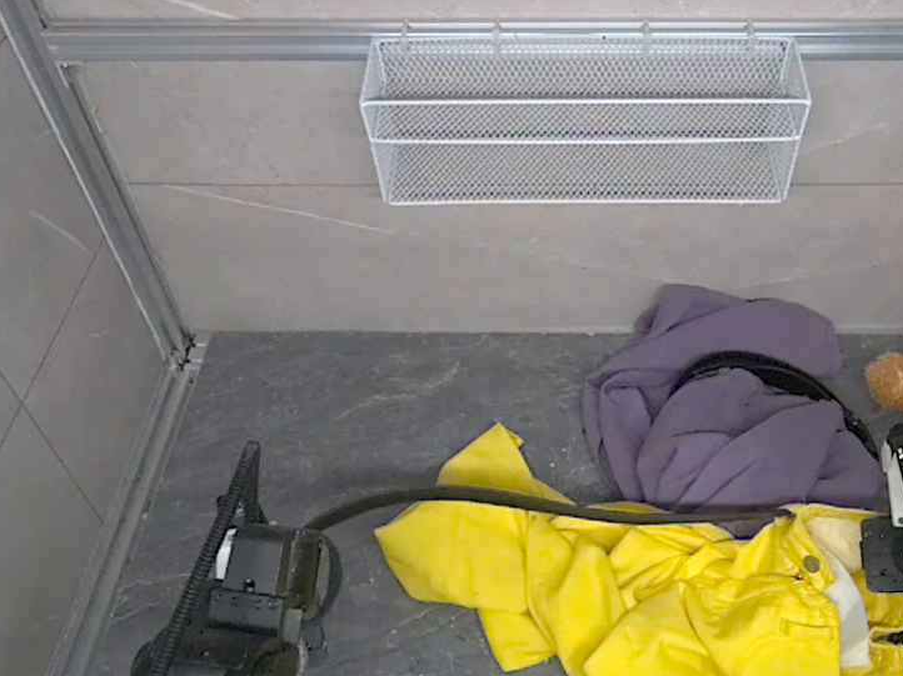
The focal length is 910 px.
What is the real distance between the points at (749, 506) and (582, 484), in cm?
21.5
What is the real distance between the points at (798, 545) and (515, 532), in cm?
30.6
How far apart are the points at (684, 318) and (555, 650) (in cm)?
48.7
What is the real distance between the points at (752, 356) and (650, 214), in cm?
22.5
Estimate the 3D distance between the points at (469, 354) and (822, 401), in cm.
46.0
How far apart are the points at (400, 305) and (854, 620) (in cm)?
72.1
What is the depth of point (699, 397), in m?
1.10
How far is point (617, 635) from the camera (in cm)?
86.2
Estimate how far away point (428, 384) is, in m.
1.19
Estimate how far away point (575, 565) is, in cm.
93.9
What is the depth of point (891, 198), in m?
1.10
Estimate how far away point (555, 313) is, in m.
1.25
